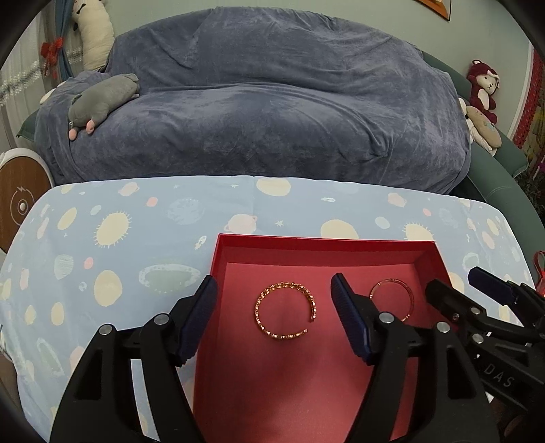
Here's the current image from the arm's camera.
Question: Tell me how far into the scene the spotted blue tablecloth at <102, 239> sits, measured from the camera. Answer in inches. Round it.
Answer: 9in, roughly.

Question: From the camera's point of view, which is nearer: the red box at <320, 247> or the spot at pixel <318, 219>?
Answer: It looks like the red box at <320, 247> is nearer.

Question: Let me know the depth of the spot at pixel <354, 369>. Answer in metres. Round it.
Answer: 0.15m or so.

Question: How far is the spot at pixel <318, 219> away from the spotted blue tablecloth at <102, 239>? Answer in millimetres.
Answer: Straight line: 302mm.

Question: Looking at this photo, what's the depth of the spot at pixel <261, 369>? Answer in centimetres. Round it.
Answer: The spot at pixel <261, 369> sits about 15cm away.

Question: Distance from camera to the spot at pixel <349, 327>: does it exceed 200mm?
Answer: no

